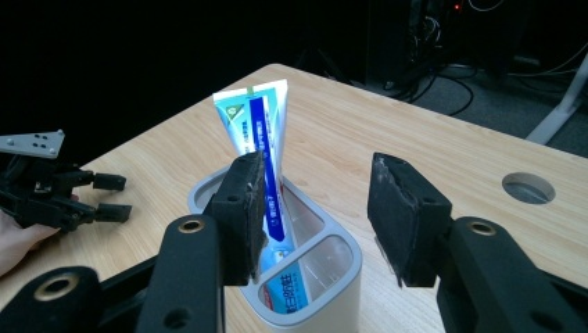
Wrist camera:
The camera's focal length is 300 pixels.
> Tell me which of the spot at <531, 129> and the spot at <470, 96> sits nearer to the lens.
The spot at <531, 129>.
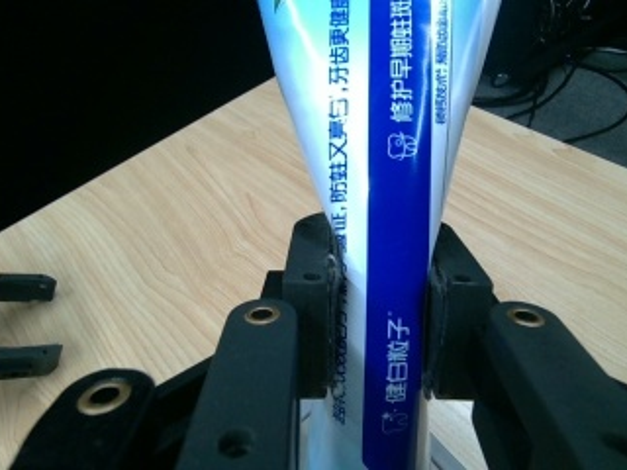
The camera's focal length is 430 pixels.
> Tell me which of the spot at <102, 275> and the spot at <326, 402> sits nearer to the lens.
The spot at <326, 402>.
